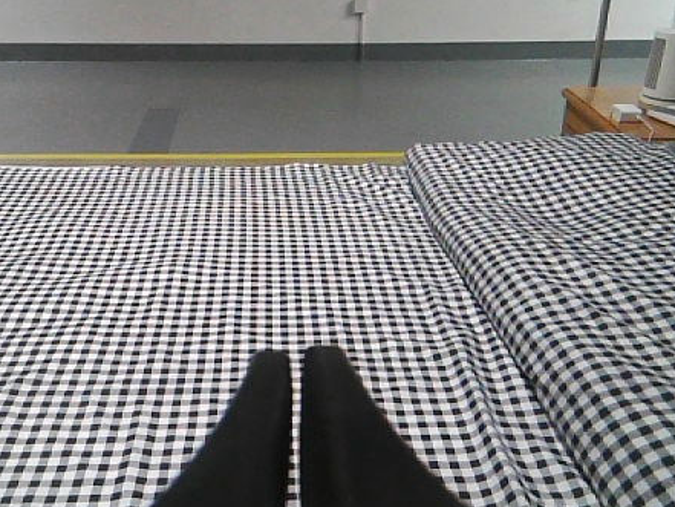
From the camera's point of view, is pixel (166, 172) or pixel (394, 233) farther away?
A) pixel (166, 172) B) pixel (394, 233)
A)

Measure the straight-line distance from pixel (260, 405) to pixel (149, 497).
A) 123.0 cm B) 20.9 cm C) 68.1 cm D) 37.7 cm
C)

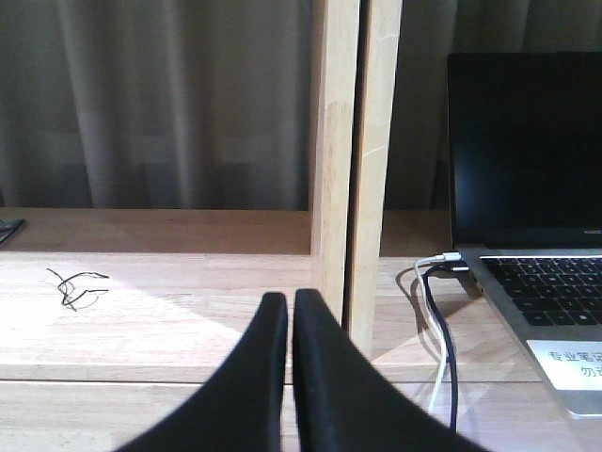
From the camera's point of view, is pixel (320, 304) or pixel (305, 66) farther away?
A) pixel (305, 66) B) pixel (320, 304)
A)

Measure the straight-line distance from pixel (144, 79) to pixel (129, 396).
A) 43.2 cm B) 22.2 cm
A)

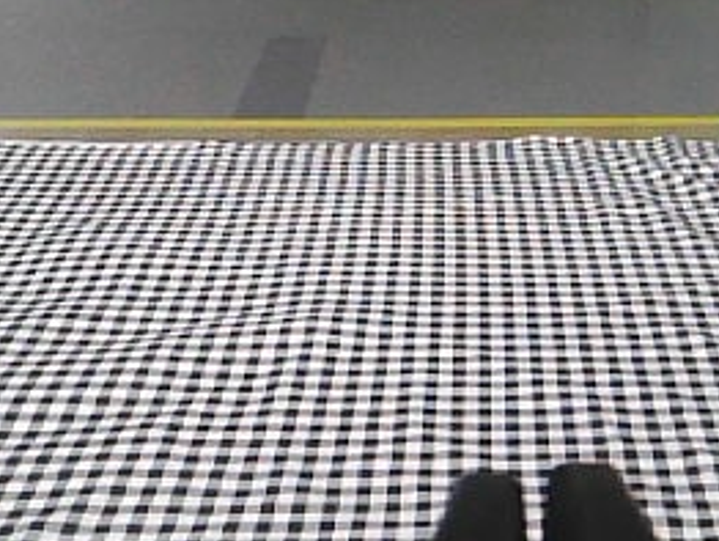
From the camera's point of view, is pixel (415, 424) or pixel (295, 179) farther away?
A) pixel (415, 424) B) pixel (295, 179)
B)

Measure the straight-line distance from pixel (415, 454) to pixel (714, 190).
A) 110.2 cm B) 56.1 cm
B)

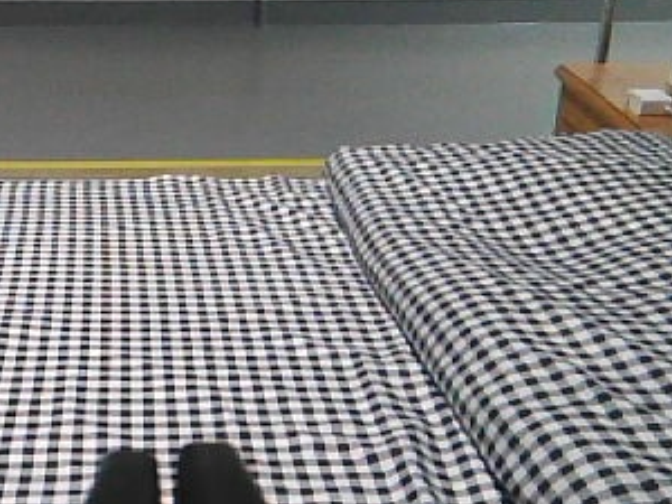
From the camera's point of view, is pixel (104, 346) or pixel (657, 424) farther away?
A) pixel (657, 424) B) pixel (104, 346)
B)

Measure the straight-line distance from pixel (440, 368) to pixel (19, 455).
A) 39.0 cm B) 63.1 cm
A)

